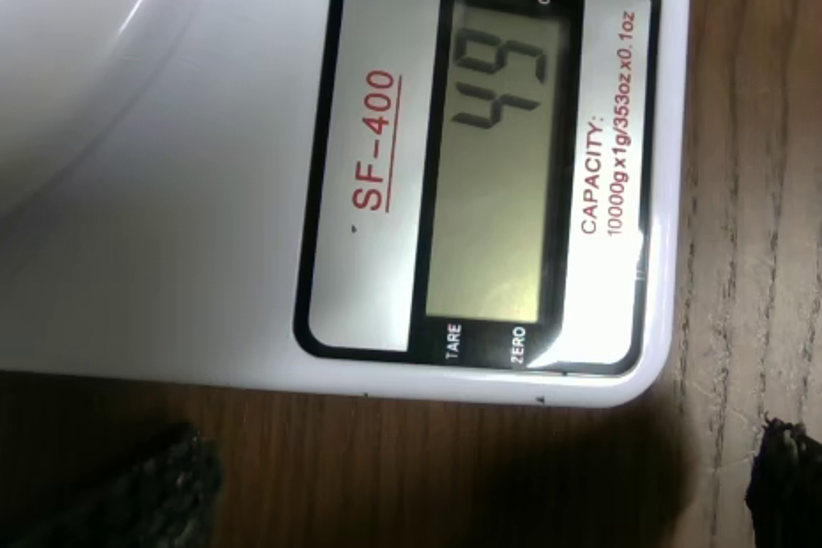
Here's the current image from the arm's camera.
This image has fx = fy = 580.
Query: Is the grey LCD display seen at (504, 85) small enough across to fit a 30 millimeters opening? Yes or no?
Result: yes
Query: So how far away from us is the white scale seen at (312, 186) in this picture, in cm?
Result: 9.0 centimeters
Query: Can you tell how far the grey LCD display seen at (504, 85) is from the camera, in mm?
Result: 97 millimeters
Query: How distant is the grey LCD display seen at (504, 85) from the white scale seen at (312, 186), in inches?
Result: 1.4 inches
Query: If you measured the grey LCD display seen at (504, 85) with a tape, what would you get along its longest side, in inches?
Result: 2.0 inches
